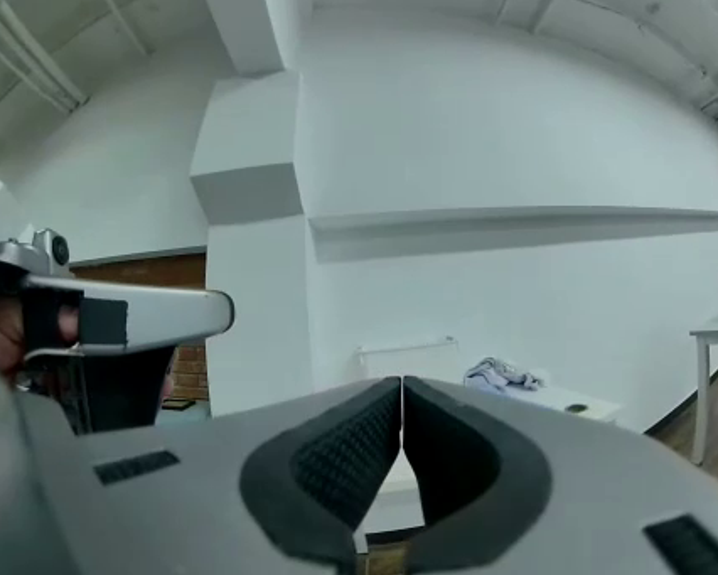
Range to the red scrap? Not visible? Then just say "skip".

skip

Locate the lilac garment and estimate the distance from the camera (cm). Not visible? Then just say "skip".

[501, 378], 82.7 cm

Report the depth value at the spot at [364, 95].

Maybe 103.6 cm.

